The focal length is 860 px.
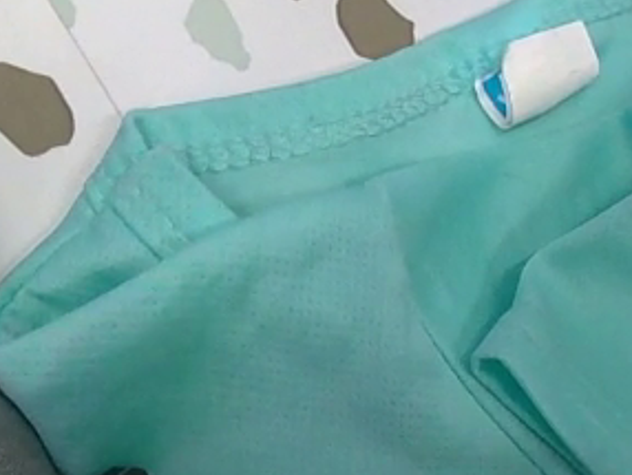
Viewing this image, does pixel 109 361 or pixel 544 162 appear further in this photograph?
pixel 544 162

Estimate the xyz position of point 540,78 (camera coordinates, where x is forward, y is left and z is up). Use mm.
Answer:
(181, -47, 33)

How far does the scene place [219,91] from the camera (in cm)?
17.8

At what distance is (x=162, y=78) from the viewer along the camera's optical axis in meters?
0.177

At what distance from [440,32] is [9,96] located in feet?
0.283

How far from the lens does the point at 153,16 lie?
18.0 cm

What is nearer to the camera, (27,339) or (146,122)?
(27,339)

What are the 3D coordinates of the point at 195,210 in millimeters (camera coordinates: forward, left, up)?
(161, 21, 4)

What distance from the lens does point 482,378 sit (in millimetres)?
159

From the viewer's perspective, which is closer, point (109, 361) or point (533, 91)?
point (109, 361)

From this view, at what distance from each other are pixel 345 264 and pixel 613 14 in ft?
0.299

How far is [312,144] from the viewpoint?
174 mm

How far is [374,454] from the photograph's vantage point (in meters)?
0.153

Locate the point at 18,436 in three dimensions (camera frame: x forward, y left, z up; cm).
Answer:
(14.0, 4.6, -3.1)

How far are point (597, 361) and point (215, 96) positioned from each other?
9.1 cm

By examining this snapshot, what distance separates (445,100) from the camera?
18.1cm

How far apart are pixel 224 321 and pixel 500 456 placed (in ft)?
0.186

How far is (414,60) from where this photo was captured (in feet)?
0.599

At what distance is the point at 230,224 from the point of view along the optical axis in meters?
0.158

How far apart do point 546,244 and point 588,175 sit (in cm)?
1.9
